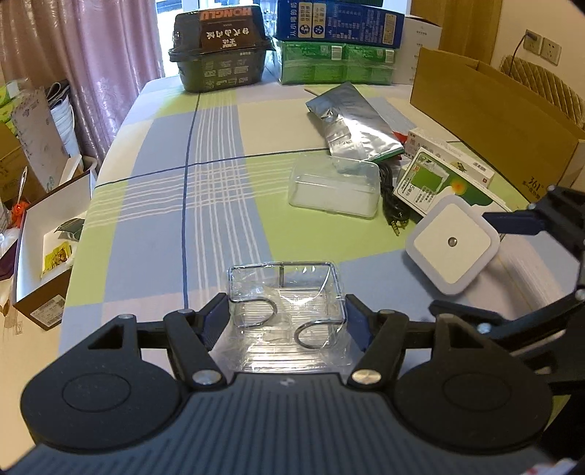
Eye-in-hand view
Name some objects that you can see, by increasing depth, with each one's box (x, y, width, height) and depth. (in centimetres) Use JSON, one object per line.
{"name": "green white box", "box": [393, 149, 118, 67], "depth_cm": 22.5}
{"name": "black cable", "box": [378, 159, 32, 66], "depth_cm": 24.5}
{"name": "translucent plastic container", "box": [288, 154, 92, 64], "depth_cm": 28.5}
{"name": "silver foil pouch", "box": [306, 82, 98, 81], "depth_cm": 30.0}
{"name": "small white box", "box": [404, 128, 91, 59], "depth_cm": 30.9}
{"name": "black plastic food container", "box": [169, 5, 104, 87], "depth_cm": 39.7}
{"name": "blue carton", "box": [261, 0, 143, 49], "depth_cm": 40.8}
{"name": "small white box", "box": [392, 16, 50, 69], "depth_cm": 45.6}
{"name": "green carton", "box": [267, 41, 127, 44], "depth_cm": 45.8}

